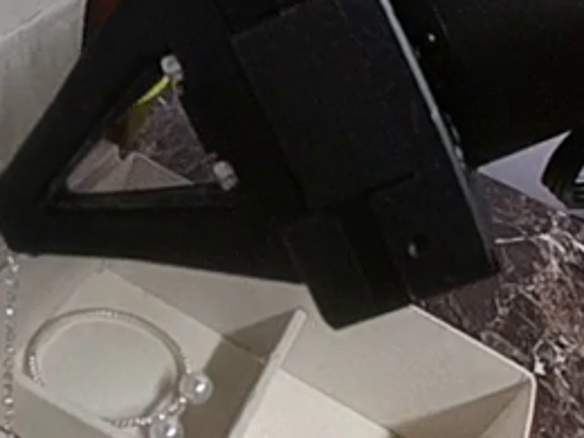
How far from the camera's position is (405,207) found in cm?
10.3

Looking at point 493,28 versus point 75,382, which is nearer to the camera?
point 493,28

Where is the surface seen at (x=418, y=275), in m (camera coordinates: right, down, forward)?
(0.018, 0.008, 0.107)

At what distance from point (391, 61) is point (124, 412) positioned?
198mm

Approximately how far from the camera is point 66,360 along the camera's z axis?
0.269 metres

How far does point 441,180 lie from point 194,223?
0.060 metres

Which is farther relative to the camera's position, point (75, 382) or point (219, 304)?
point (219, 304)

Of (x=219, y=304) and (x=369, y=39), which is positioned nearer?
(x=369, y=39)

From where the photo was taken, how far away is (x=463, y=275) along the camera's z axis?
0.346ft

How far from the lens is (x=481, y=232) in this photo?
0.337ft

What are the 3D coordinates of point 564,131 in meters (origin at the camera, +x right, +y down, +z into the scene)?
(0.047, -0.015, 0.127)

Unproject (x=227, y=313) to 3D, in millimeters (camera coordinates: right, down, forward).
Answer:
(-24, 36, 294)

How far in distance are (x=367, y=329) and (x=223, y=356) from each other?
59 mm

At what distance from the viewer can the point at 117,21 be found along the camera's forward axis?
13.2 cm

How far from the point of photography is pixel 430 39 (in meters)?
0.116

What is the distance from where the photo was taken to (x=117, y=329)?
0.946 feet

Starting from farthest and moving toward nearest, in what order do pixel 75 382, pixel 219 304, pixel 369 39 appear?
pixel 219 304 → pixel 75 382 → pixel 369 39

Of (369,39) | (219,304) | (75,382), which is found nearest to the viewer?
(369,39)

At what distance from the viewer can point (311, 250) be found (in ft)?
0.374

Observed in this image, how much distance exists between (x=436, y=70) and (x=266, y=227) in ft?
0.133

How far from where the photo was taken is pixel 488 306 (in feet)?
1.266

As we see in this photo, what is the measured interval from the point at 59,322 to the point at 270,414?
3.41 inches

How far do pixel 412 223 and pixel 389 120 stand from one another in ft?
0.047
